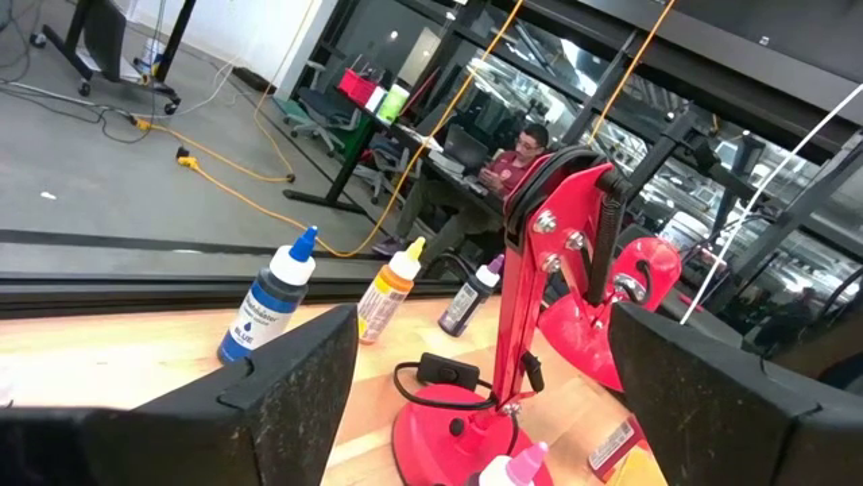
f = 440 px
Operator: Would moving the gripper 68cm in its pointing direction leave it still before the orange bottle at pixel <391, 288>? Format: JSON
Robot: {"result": false}
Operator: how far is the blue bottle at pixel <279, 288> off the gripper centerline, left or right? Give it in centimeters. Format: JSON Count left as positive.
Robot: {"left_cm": 11.5}
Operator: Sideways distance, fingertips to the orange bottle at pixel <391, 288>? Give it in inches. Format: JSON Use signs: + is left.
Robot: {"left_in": 2.1}
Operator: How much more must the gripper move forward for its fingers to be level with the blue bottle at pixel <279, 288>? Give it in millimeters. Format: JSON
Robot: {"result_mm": 169}
